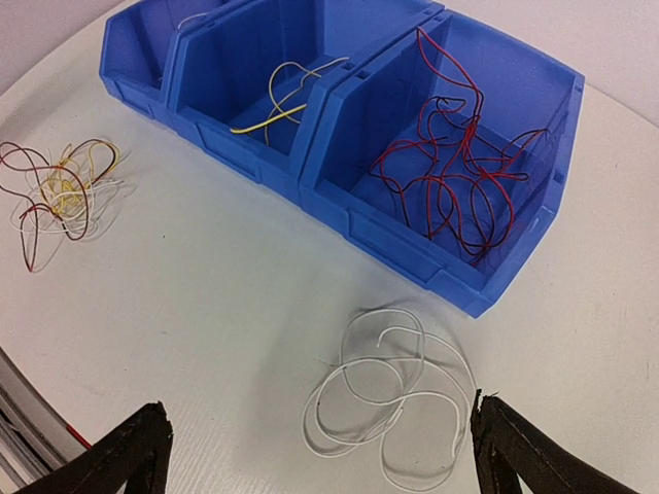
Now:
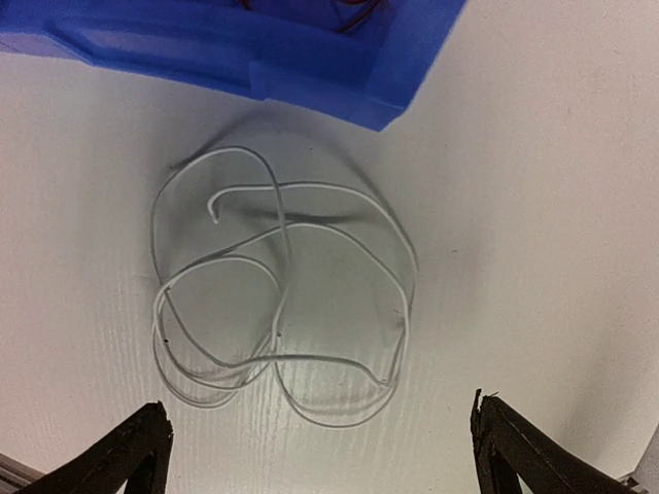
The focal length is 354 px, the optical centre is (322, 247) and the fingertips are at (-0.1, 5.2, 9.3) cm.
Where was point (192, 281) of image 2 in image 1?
[352, 372]
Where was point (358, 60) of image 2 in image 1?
[480, 279]
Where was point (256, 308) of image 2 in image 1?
[384, 398]
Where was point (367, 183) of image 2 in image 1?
[460, 351]
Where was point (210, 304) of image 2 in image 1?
[357, 388]
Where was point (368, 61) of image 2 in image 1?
[483, 281]
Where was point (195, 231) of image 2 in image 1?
[364, 347]
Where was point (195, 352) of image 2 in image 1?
[334, 416]
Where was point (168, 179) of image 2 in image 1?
[358, 315]
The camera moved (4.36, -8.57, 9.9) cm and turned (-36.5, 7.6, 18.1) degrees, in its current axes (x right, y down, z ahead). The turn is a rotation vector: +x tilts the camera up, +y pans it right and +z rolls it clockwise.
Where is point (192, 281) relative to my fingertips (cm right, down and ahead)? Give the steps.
In image 1: (352, 372)
Lens distortion: small
Without the rotation = (352, 372) rotated by (36.5, -7.6, -18.1) degrees = (305, 134)
Parallax in y = 134 - 281 = -147 px
Pixels from centre = 134 - 247 = -113 px
Depth = (focal length * move down - pixels from centre * move ahead) / parallax = (354 * (-8.57) - (-113) * 9.9) / (-147) = (-3033.78 - (-1118.7)) / (-147) = -1915.08 / (-147) = 13.0 cm
Right of the camera: about -5.0 cm
Down from the camera: about 1.3 cm
Offset = (right, down, depth) - fingertips = (-5.0, 1.3, 13.0) - (-0.1, 5.2, 9.3) = (-4.9, -3.9, 3.7) cm
Would the fingertips close on that exact spot? no
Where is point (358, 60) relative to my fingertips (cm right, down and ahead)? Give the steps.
In image 1: (480, 279)
Lens distortion: too large to triangulate
Depth by eye: about 7.7 cm
Right of the camera: about 0.9 cm
Down from the camera: about -4.5 cm
Offset = (right, down, depth) - fingertips = (0.9, -4.5, 7.7) - (-0.1, 5.2, 9.3) = (1.0, -9.7, -1.6) cm
Would the fingertips close on that exact spot? no
